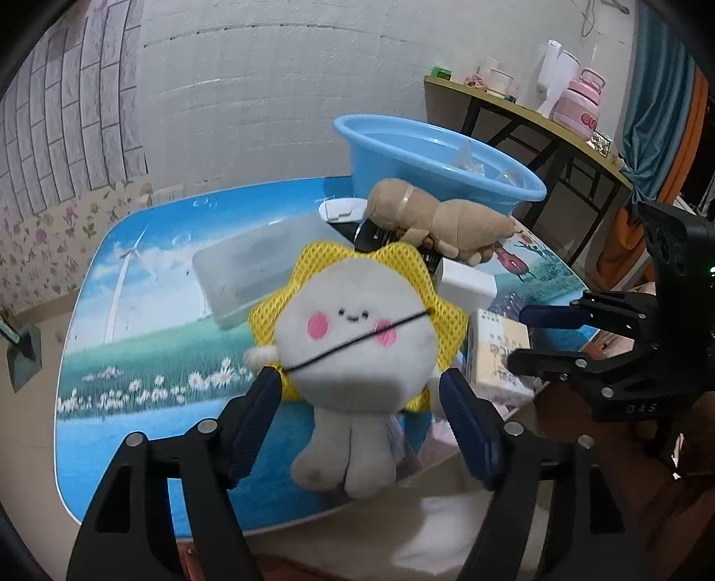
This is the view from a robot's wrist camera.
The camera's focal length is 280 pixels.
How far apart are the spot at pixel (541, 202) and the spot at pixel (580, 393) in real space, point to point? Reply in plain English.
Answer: 73.5cm
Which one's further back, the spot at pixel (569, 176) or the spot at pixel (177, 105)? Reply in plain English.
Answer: The spot at pixel (569, 176).
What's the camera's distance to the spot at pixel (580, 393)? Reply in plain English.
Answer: Somewhere near 10.6cm.
